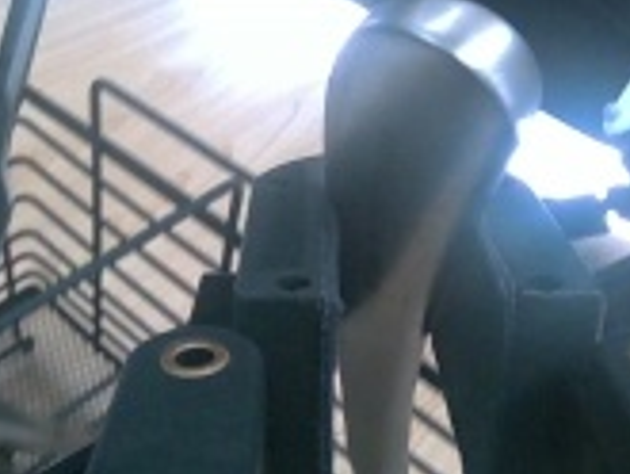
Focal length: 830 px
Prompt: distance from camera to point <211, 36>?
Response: approximately 53.4 cm

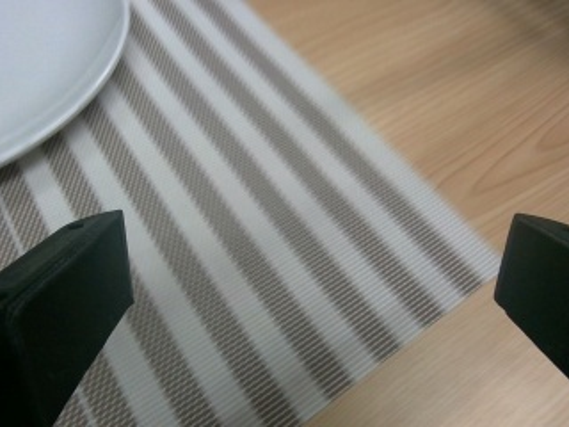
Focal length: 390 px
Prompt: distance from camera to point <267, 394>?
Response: approximately 13.4 cm

